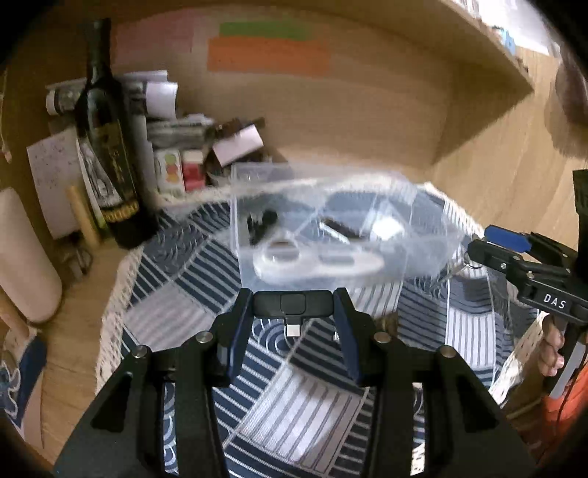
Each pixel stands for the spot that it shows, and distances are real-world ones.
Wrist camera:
Query: Please determine how far apart pixel (395, 311) and pixel (299, 54) are.
Result: 40.4 centimetres
Query: I need to know if pixel (299, 54) is closer than 22 centimetres to the camera. (Y/N)
Result: N
Query: What's the distance from my viewpoint to pixel (170, 253)?
Result: 23.7 centimetres
Query: Checking: how far is pixel (465, 298) from pixel (170, 253)?
Result: 38.4 centimetres
Query: distance from camera to pixel (272, 212)?
Result: 29.7 centimetres
